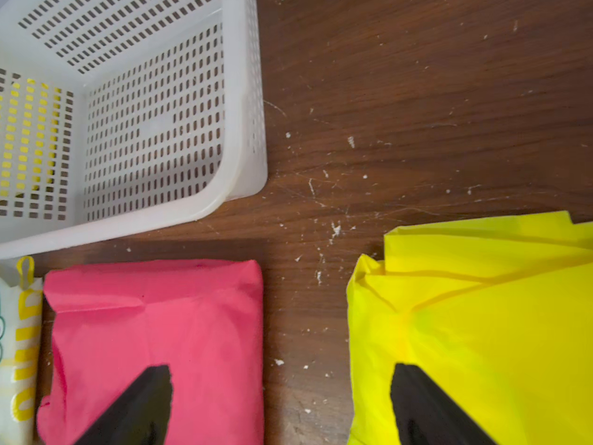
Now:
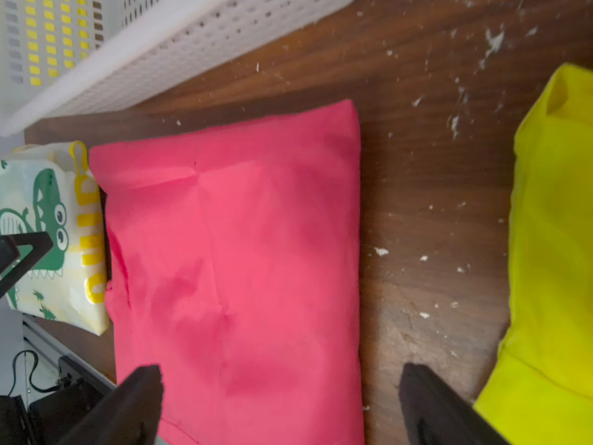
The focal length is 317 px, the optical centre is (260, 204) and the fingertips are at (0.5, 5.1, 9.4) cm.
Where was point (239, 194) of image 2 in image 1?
[177, 321]
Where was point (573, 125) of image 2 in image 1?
[366, 291]
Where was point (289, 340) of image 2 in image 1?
[208, 440]
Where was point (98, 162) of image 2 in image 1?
[53, 284]
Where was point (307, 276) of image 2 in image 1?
[223, 387]
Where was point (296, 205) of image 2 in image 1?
[217, 331]
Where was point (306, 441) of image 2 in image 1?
out of view
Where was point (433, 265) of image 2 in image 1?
[311, 371]
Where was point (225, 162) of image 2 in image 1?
[167, 296]
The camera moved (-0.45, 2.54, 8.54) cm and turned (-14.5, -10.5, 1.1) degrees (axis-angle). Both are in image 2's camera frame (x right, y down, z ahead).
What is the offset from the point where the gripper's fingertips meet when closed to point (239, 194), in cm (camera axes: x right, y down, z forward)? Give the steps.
Same point in image 1: (177, 321)
Lens distortion: small, but non-square pixels can throw off triangulation
Depth ≈ 18.1 cm
Right of the camera = (x - centre x) × depth / focal length = (239 - 260) × 18.1 / 317 = -1.2 cm
Down from the camera = (y - centre y) × depth / focal length = (194 - 204) × 18.1 / 317 = -0.6 cm
Offset = (right, down, depth) - fingertips = (-1.2, -0.6, 18.1) - (0.5, 5.1, 9.4) = (-1.7, -5.7, 8.7) cm
Between the fingers? no
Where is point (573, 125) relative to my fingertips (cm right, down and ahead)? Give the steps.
Same point in image 1: (366, 291)
Lens distortion: small
Corrected for the turn = (366, 291) rotated by (14.5, 10.5, -1.1) degrees = (431, 209)
Parallax in x = 431 - 573 = -142 px
Pixels from centre = 431 - 260 = 171 px
Depth = (focal length × move right - pixels from centre × move ahead) / parallax = (317 × (-0.45) - 171 × 8.54) / (-142) = (-142.65 - 1460.34) / (-142) = -1602.99 / (-142) = 11.3 cm
Right of the camera ≈ 11.2 cm
Down from the camera ≈ -2.6 cm
Offset = (right, down, depth) - fingertips = (11.2, -2.6, 11.3) - (0.5, 5.1, 9.4) = (10.7, -7.7, 1.9) cm
Between the fingers? no
